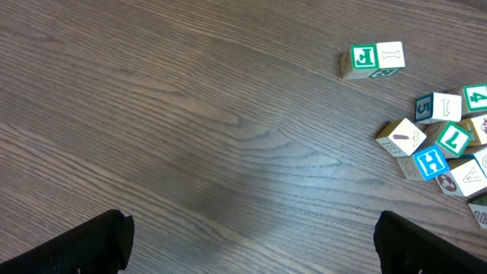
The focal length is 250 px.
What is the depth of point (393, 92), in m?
0.30
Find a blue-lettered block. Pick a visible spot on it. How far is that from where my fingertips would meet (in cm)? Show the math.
Where the fingertips would meet: pixel (241, 225), depth ~ 9.5 cm
Blue-lettered block: pixel (430, 160), depth ~ 26.1 cm
Ahead = object depth - fingertip depth = 26.1 - 9.5 = 16.6 cm
Right of the fingertips ~ 20.0 cm
Down from the fingertips ~ -0.9 cm
Straight-line distance = sqrt(ahead**2 + right**2 + down**2) = sqrt(16.6**2 + 20.0**2 + (-0.9)**2) = 26.0 cm
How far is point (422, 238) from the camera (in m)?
0.07
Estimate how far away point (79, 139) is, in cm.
30.2
